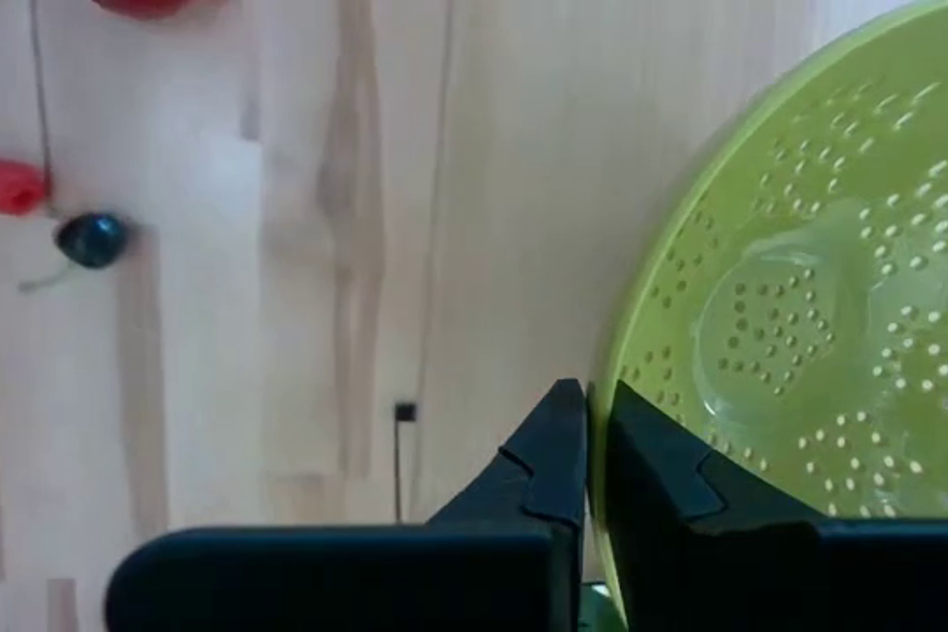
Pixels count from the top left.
the on-screen vertical direction for getting the green colander at (862, 334) to the dark cherry at (90, 237) is up
toward the dark cherry at (90, 237), the camera-relative depth direction for the green colander at (862, 334): farther
Left/right direction to push the green colander at (862, 334) to the dark cherry at (90, 237): left.
